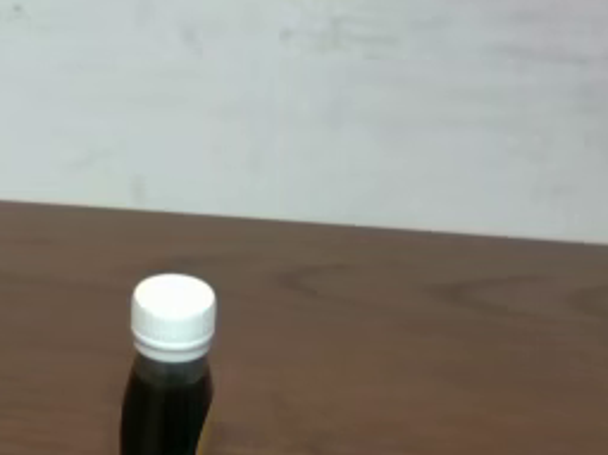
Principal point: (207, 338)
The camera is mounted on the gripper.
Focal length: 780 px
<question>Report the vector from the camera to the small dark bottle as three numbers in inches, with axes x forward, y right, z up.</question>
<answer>[11.0, -0.6, -0.9]</answer>
